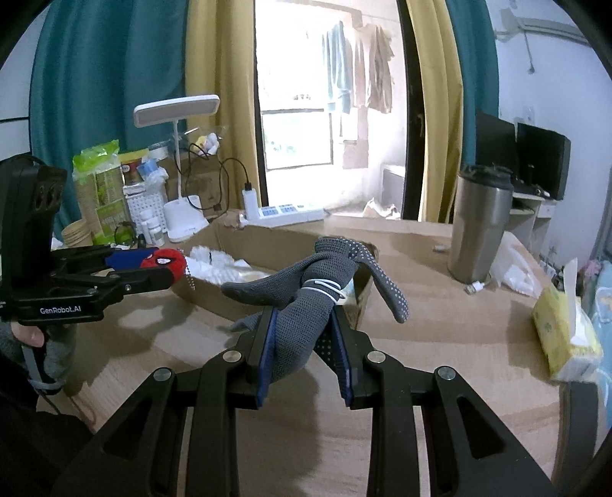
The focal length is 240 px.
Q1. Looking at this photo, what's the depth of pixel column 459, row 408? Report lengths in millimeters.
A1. 52

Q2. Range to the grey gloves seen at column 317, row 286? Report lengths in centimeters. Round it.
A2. 13

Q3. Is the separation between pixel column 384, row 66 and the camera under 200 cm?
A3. yes

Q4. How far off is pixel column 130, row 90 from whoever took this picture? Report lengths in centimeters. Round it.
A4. 47

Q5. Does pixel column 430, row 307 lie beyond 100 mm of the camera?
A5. yes

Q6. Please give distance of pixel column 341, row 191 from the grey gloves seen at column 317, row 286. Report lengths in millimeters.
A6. 2584

